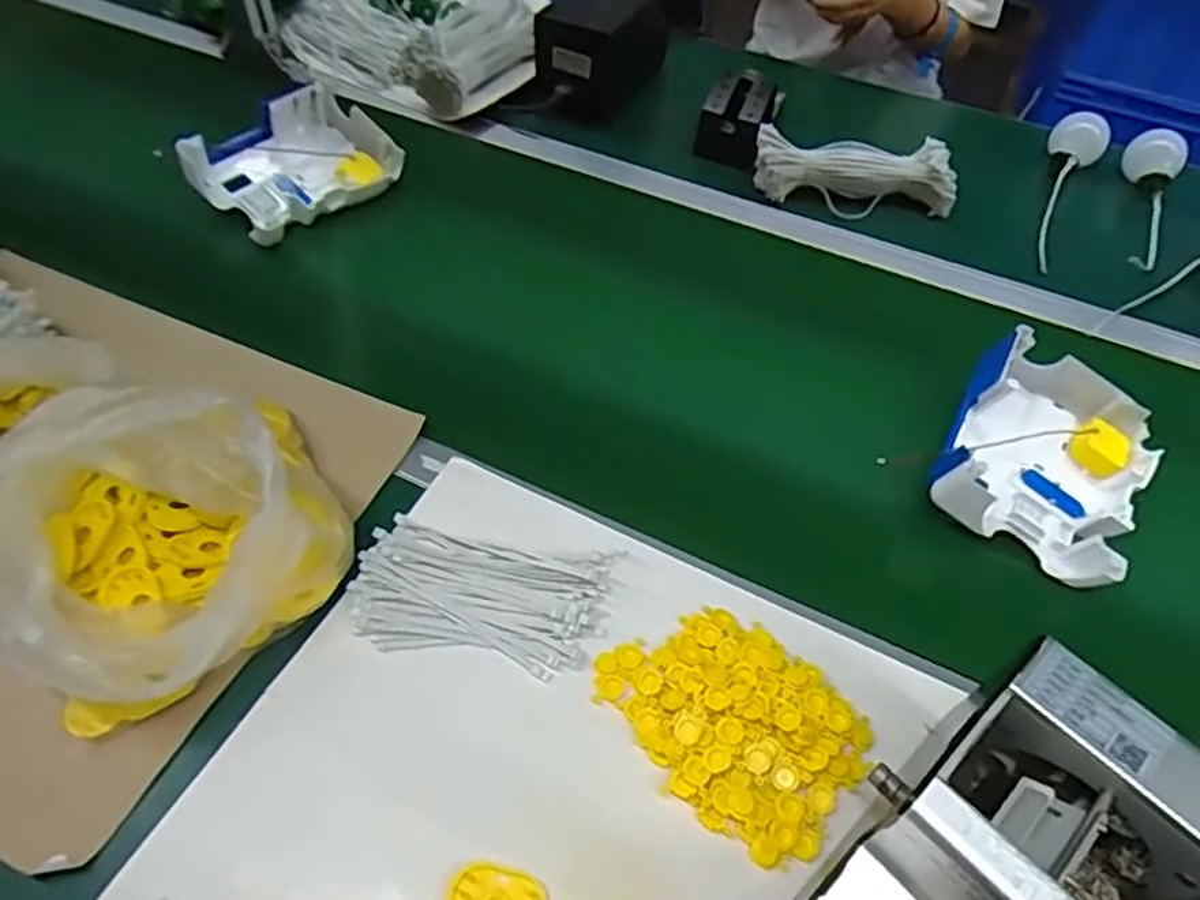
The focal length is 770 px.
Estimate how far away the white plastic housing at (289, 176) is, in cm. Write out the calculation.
Opposite edges: (207, 201), (374, 121)
Real size ≈ 20.8 cm
Size in the image = √((374 − 207)² + (201 − 121)²) = 185 px
Distance from the camera = focal length × real size ÷ size in the image = 770 × 20.8 ÷ 185 = 86.6 cm
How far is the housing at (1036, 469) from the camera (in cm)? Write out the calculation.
Opposite edges: (934, 461), (1128, 572)
Real size ≈ 17.8 cm
Size in the image = √((1128 − 934)² + (572 − 461)²) = 224 px
Distance from the camera = focal length × real size ÷ size in the image = 770 × 17.8 ÷ 224 = 61.2 cm
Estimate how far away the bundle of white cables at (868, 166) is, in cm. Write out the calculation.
Opposite edges: (754, 167), (957, 185)
Real size ≈ 22.8 cm
Size in the image = √((957 − 754)² + (185 − 167)²) = 204 px
Distance from the camera = focal length × real size ÷ size in the image = 770 × 22.8 ÷ 204 = 86.1 cm
